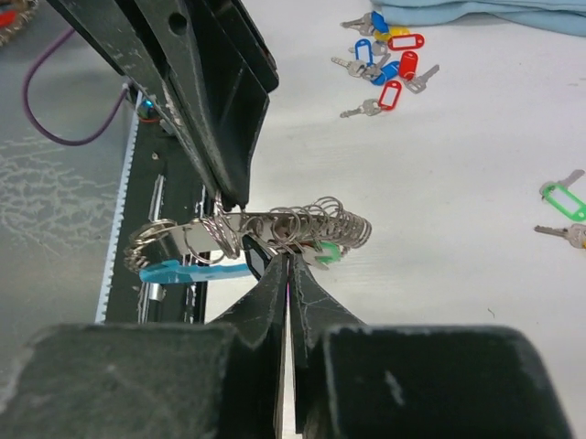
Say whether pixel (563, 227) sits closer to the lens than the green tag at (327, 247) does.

no

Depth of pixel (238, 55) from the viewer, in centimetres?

about 18.3 centimetres

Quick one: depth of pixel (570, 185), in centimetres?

about 38.5 centimetres

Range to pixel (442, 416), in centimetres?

about 3.0 centimetres

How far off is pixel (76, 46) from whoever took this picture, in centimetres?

about 61.6 centimetres

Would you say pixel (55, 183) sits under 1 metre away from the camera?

yes

